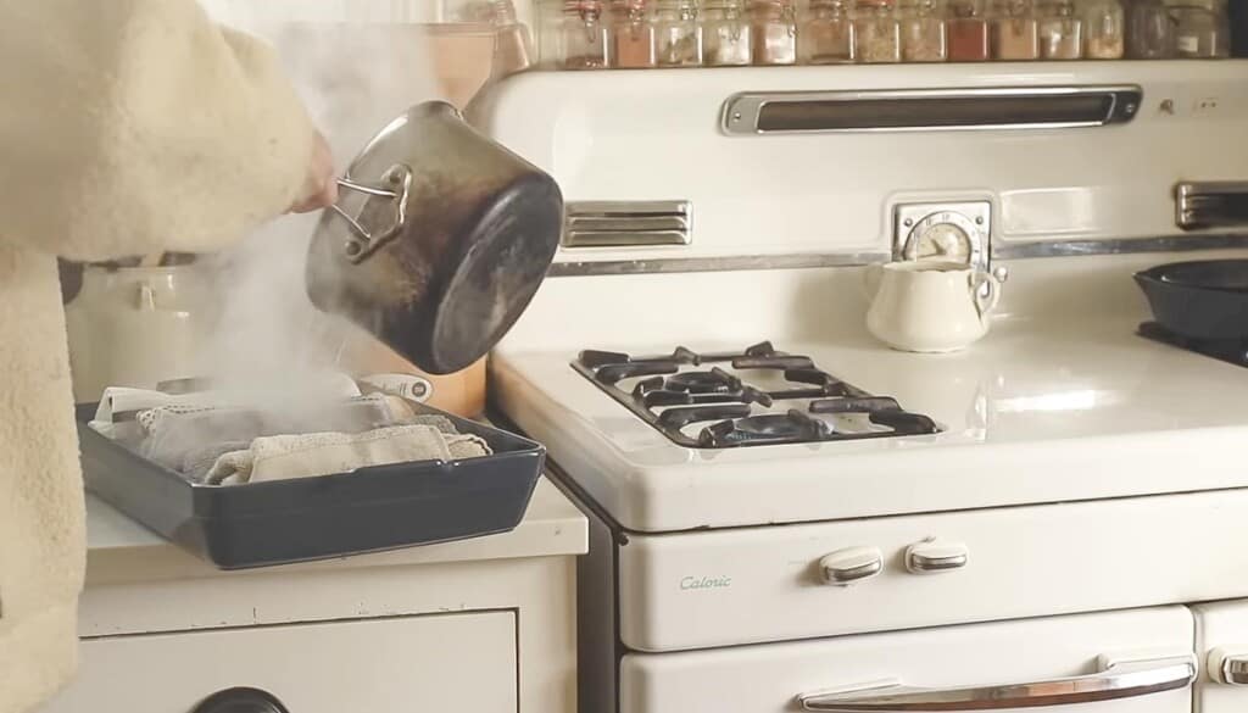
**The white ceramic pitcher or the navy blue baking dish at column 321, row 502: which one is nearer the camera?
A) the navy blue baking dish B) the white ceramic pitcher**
A) the navy blue baking dish

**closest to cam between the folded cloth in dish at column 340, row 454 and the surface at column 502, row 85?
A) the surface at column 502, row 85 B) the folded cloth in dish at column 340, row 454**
B) the folded cloth in dish at column 340, row 454

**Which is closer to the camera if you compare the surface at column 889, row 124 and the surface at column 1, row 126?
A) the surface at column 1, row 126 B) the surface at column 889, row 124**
A) the surface at column 1, row 126

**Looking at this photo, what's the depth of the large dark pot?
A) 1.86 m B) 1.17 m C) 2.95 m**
A) 1.86 m

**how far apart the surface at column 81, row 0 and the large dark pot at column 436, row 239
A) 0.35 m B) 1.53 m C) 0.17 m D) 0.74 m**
A) 0.35 m

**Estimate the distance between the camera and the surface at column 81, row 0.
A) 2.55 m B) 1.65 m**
B) 1.65 m

